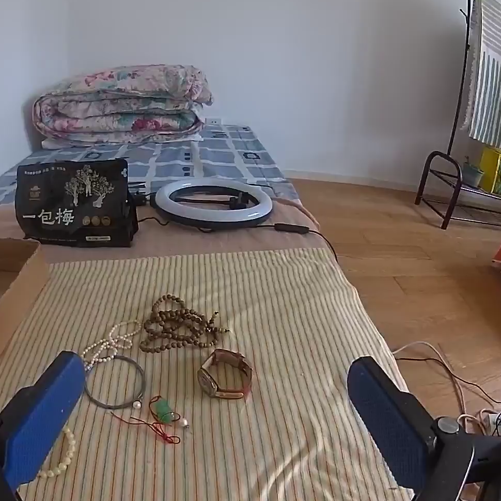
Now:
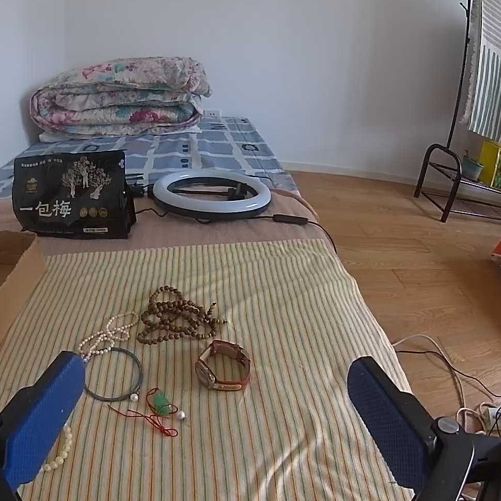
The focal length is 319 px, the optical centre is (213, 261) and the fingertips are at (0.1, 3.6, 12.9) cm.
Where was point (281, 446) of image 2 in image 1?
[282, 453]
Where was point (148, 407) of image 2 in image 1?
[151, 415]
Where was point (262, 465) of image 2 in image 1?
[264, 472]
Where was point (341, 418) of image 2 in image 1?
[341, 425]
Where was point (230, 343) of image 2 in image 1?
[231, 351]
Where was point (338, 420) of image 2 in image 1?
[339, 427]
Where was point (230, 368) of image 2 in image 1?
[231, 376]
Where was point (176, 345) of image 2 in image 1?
[178, 353]
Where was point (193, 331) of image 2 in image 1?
[196, 340]
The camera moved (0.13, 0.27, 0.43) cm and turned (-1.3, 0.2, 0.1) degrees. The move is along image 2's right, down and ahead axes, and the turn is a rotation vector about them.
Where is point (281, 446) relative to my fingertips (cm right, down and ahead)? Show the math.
Same point in image 1: (282, 453)
Lens distortion: too large to triangulate
Depth by eye ≈ 26.2 cm
Right of the camera ≈ 6.5 cm
Down from the camera ≈ 17.6 cm
From the fingertips = (right, down, depth) - fingertips = (6.5, 17.6, 26.2) - (0.1, 3.6, 12.9) = (6.4, 14.0, 13.3) cm
Between the fingers? no
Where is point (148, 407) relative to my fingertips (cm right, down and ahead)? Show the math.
Same point in image 1: (151, 415)
Lens distortion: too large to triangulate
Depth by eye ≈ 29.6 cm
Right of the camera ≈ -6.6 cm
Down from the camera ≈ 14.9 cm
From the fingertips = (right, down, depth) - fingertips = (-6.6, 14.9, 29.6) - (0.1, 3.6, 12.9) = (-6.7, 11.3, 16.7) cm
Between the fingers? no
